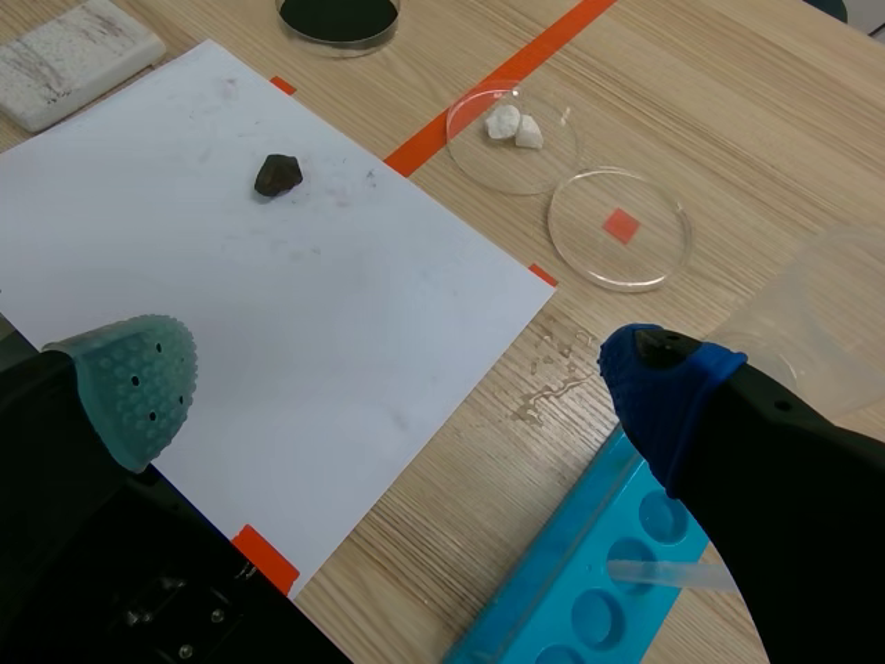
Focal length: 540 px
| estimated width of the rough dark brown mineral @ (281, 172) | 26mm |
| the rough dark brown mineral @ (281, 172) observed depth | 320mm |
